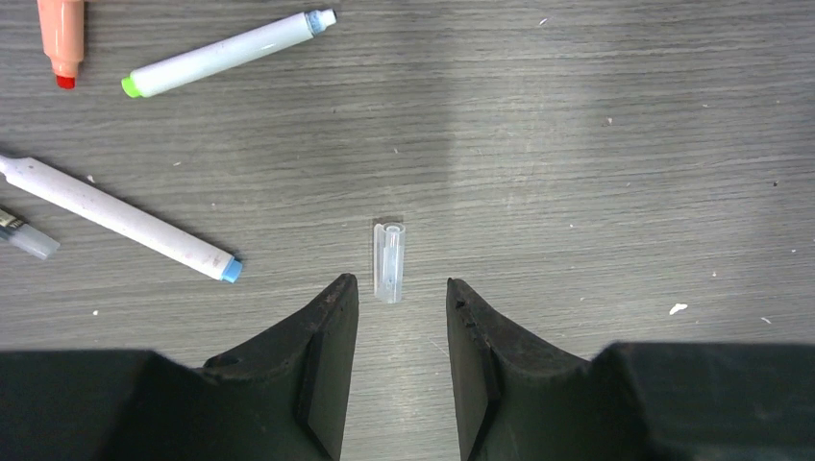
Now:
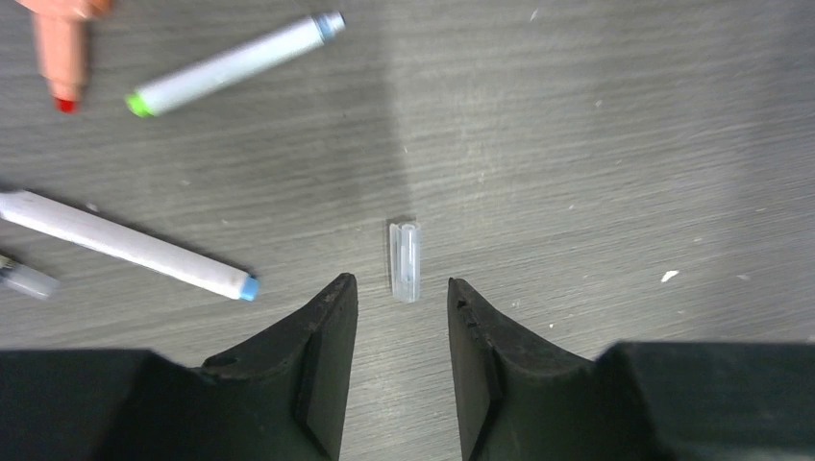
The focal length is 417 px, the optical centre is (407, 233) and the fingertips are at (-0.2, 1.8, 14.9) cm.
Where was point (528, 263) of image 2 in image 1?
[520, 278]
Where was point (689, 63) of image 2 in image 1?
[721, 84]
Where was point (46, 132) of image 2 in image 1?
[49, 104]
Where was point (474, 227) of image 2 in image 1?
[464, 235]
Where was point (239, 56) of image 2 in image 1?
[231, 45]
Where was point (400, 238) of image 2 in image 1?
[384, 239]
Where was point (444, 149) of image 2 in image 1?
[437, 153]
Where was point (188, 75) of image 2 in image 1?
[181, 60]
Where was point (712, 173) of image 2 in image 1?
[738, 205]
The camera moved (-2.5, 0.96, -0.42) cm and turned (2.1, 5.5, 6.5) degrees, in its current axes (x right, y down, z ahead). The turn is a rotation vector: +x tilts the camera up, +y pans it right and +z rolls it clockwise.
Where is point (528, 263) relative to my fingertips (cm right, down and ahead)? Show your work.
Match in image 1: (520, 278)
Lens distortion: small
With the camera's turn undone = (520, 278) rotated by (-2.1, -5.5, -6.5) degrees = (484, 282)
Shift in x = 484 - 528 = -44 px
Pixels from centre = 484 - 407 = 77 px
Depth = (focal length * move right - pixels from centre * move ahead) / shift = (417 * (-2.5) - 77 * (-0.42)) / (-44) = (-1042.5 - (-32.34)) / (-44) = -1010.16 / (-44) = 23.0 cm
Right of the camera = (x - centre x) * depth / focal length = (528 - 407) * 23.0 / 417 = 6.7 cm
Down from the camera = (y - centre y) * depth / focal length = (263 - 233) * 23.0 / 417 = 1.7 cm
From the fingertips = (right, down, depth) - fingertips = (6.7, 1.7, 23.0) - (-0.2, 1.8, 14.9) = (6.9, -0.1, 8.1) cm
Between the fingers? no
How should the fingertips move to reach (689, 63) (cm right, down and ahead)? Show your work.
Match in image 1: (721, 84)
Lens distortion: small
With the camera's turn undone = (721, 84) rotated by (-2.1, -5.5, -6.5) degrees = (643, 80)
Shift in x = 643 - 689 = -46 px
Pixels from centre = 643 - 407 = 236 px
Depth = (focal length * move right - pixels from centre * move ahead) / shift = (417 * (-2.5) - 236 * (-0.42)) / (-46) = (-1042.5 - (-99.12)) / (-46) = -943.38 / (-46) = 20.5 cm
Right of the camera ~ 14.1 cm
Down from the camera ~ -8.5 cm
From the fingertips = (right, down, depth) - fingertips = (14.1, -8.5, 20.5) - (-0.2, 1.8, 14.9) = (14.3, -10.3, 5.6) cm
Between the fingers? no
